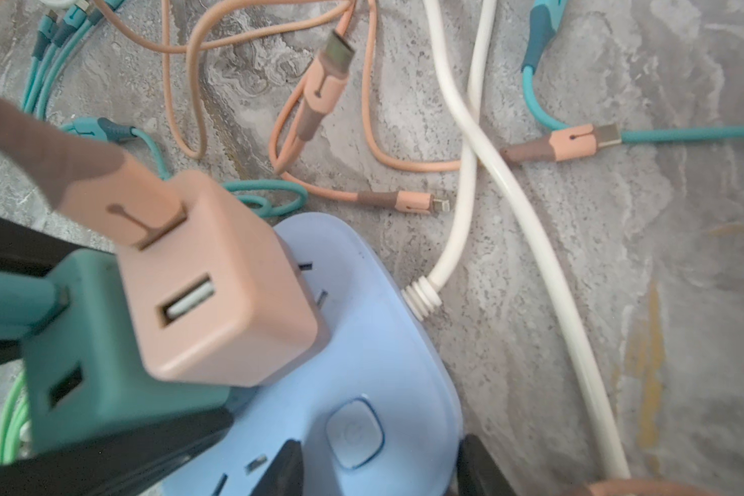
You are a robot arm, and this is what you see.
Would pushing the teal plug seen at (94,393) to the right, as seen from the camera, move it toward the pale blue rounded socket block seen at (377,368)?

Yes.

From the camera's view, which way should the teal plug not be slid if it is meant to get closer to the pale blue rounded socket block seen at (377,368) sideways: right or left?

Left.

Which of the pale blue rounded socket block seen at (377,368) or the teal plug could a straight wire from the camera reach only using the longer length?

The pale blue rounded socket block.

